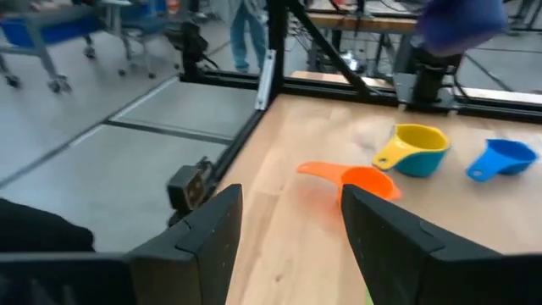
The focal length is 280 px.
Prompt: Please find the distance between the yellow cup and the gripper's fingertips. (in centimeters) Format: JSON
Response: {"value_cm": 35.6}

